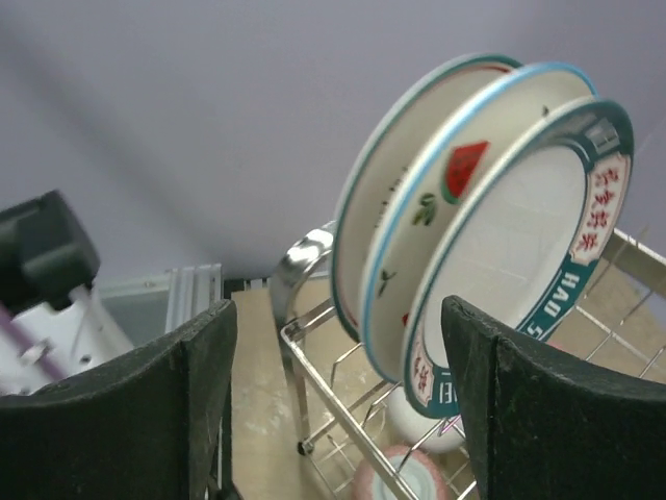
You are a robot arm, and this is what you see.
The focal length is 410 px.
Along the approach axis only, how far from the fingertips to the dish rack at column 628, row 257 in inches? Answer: 4.5 inches.
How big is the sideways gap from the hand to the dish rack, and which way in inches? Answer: Right 8.8 inches.
